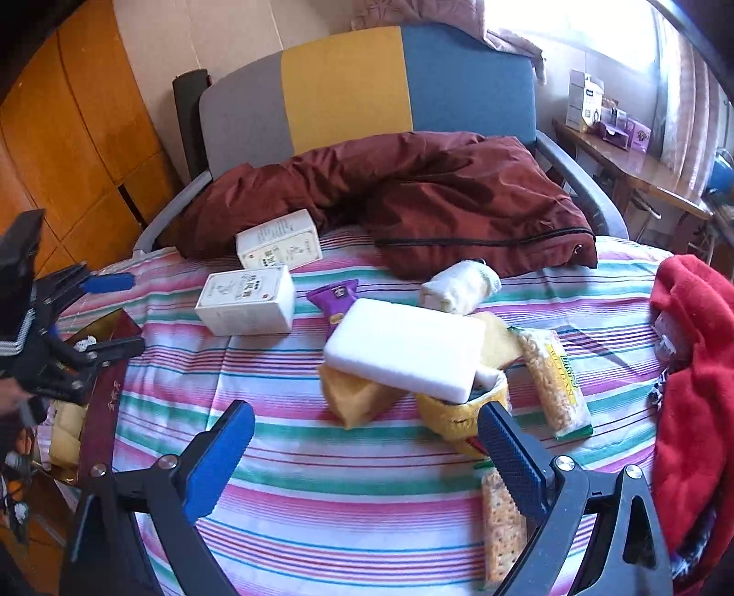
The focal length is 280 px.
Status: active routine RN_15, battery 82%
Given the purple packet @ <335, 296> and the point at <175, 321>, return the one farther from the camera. point at <175, 321>
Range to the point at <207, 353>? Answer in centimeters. 28.8
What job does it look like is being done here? It looks like grippers are being used to pick up or sort packets and other items on a cloth-covered surface.
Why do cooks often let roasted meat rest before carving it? Resting helps the meat keep more of its juices when it is cut.
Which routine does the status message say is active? The active routine is RN_15.
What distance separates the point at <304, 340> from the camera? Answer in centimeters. 26.0
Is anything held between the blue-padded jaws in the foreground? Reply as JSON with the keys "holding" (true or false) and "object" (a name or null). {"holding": false, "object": null}
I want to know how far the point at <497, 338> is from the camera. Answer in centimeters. 20.6
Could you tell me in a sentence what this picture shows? Open gripper jaws with blue pads reach over a striped cloth scattered with white boxes, snack packets and a white block, with a dark red padded garment or cover behind them.
